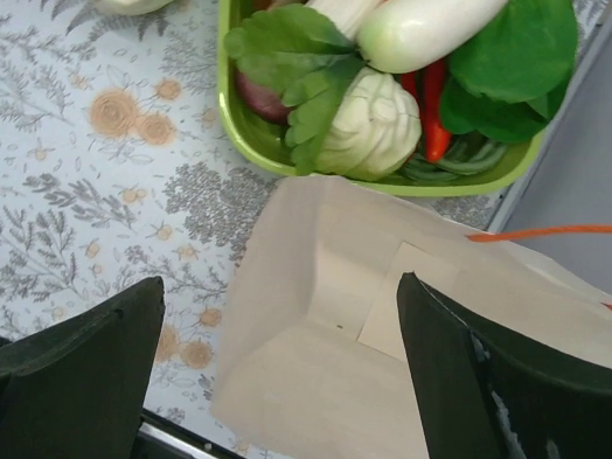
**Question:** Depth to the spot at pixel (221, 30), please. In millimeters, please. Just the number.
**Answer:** 353

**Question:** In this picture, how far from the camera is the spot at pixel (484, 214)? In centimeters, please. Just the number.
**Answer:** 47.9

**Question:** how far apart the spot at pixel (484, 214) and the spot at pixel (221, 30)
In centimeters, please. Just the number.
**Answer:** 31.2

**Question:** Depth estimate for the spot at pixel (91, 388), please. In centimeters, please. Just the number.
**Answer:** 9.2

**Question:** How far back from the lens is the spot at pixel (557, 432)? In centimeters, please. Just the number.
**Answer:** 6.5

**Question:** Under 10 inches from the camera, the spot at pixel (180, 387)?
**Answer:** No

